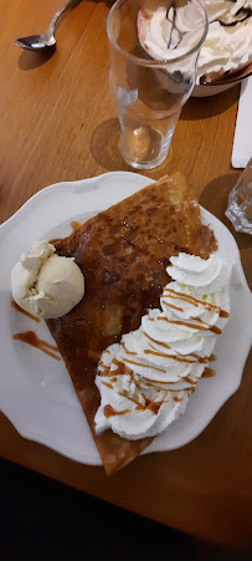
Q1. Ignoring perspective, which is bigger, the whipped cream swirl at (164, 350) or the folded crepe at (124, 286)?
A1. the folded crepe

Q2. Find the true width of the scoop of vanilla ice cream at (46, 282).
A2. 5.9cm

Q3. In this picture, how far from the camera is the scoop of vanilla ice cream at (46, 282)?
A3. 55.2cm

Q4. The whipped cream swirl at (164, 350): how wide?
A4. 6.7cm

